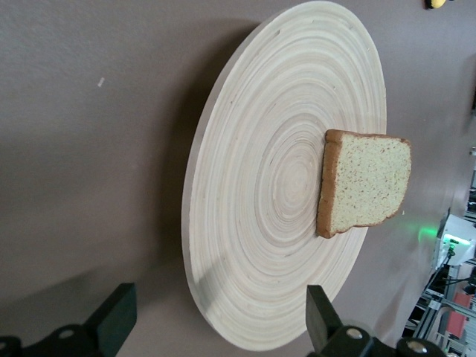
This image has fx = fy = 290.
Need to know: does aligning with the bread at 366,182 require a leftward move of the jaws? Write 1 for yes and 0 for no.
0

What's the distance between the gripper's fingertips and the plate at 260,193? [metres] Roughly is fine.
0.10 m

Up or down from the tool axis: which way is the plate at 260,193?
up

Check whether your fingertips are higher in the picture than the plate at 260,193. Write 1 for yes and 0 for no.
0

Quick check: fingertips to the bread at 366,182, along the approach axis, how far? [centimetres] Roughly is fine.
16 cm

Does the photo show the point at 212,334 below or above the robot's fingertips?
below

